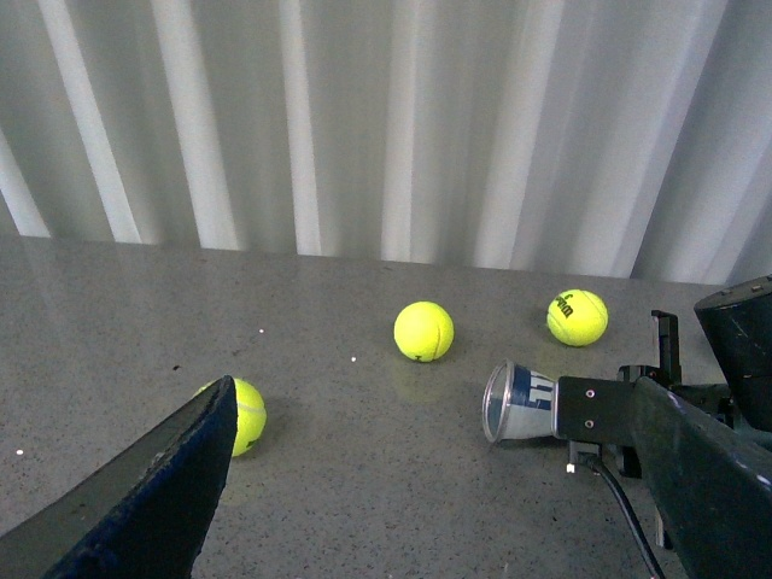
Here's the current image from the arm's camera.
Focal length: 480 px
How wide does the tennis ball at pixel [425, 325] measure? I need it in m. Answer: 0.064 m
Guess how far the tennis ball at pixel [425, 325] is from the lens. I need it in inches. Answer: 20.6 in
